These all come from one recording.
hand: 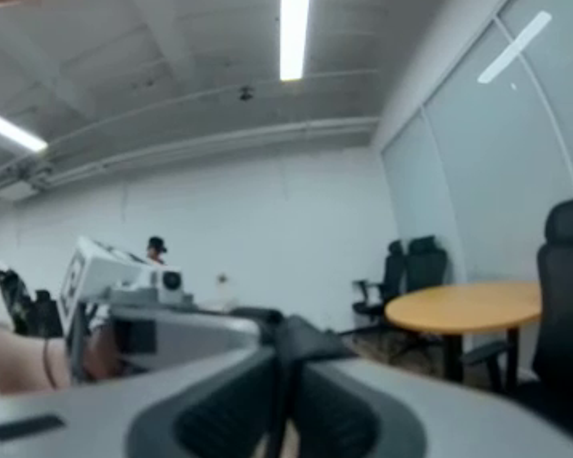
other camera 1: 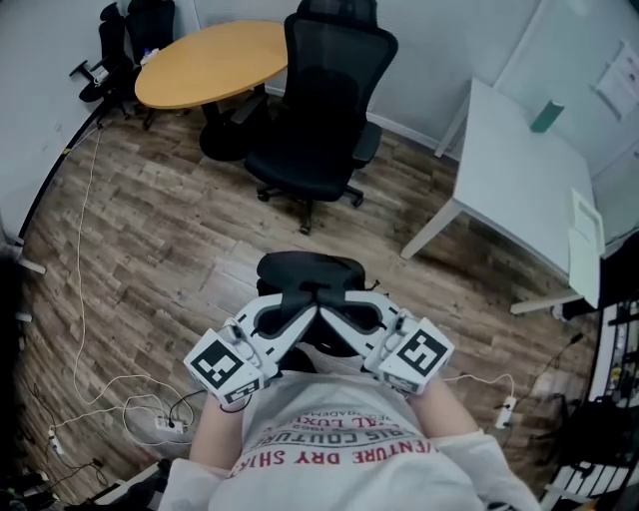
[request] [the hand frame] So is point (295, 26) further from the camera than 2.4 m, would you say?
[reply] No.
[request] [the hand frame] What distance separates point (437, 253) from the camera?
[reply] 1.99 m.
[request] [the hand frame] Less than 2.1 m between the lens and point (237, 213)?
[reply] No.
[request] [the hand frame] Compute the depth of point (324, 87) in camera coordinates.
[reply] 2.93 m.
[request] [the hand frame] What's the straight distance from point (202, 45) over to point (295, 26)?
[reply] 1.48 m.
